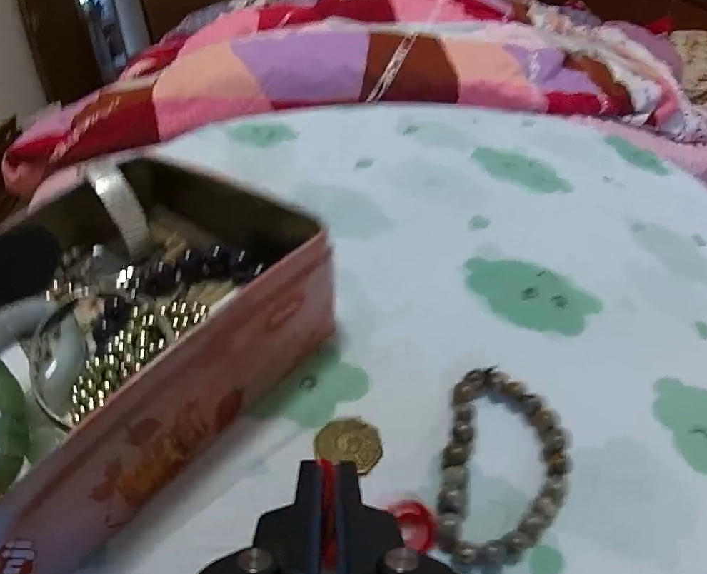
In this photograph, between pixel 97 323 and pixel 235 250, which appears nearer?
pixel 97 323

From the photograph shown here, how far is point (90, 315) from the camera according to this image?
0.606ft

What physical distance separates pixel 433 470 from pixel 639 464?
80 mm

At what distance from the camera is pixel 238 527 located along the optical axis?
11.7 cm

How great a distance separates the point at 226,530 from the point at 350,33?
88.0 cm

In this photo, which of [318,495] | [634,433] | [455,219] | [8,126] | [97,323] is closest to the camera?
[318,495]

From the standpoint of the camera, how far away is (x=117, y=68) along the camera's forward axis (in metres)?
3.447

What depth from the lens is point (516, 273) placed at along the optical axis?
20.0 centimetres

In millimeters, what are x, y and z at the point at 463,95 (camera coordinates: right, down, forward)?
(214, -376, 773)

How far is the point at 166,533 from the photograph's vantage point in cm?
11.3

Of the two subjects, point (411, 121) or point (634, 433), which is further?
point (411, 121)

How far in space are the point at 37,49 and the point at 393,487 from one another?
11.868 feet

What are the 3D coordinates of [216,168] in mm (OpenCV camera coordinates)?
(-92, -84, 284)

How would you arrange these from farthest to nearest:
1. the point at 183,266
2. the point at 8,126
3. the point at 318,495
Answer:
the point at 8,126 → the point at 183,266 → the point at 318,495

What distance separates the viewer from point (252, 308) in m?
0.133

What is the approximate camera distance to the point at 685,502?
4.37 inches

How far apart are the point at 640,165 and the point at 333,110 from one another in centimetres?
25.6

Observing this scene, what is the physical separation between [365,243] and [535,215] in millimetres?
102

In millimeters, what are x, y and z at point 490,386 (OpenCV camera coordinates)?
(51, 35, 153)

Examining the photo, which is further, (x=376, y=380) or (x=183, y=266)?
(x=183, y=266)

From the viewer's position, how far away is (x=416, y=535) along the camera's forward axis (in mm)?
112

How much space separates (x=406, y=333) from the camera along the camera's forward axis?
0.176 meters

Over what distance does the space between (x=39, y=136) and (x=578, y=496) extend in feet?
3.266
